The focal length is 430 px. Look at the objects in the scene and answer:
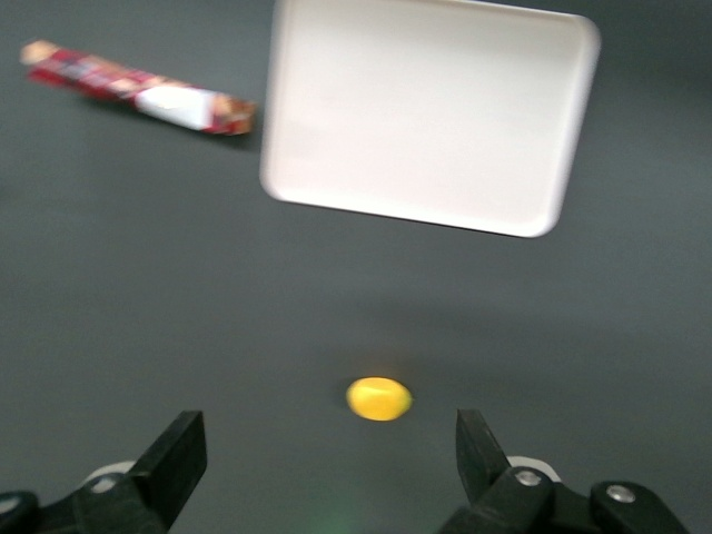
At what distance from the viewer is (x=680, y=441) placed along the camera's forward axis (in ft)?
2.002

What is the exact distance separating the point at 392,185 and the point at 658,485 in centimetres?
58.3

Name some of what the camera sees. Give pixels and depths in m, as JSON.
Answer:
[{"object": "whole box", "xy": [134, 89], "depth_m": 0.513}, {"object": "off-white tray", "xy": [429, 110], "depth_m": 0.541}]

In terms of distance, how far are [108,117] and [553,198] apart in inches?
23.49

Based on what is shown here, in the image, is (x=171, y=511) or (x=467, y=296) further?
(x=467, y=296)

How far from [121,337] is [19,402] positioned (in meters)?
0.215

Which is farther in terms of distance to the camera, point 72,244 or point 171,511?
point 72,244

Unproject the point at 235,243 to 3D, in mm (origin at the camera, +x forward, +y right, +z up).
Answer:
(598, -172, 41)

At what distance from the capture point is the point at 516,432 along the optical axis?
2.056ft

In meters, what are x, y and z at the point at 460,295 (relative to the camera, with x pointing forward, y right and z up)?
(0.589, 0.138, -0.031)

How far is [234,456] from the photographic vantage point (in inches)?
26.44

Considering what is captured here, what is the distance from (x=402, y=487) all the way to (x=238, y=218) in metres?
0.472

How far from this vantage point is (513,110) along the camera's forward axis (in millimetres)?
534

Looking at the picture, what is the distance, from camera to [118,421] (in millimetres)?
673

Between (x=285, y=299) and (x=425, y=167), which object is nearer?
(x=425, y=167)

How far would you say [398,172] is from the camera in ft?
1.840

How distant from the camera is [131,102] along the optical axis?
1.706 feet

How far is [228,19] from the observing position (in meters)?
0.536
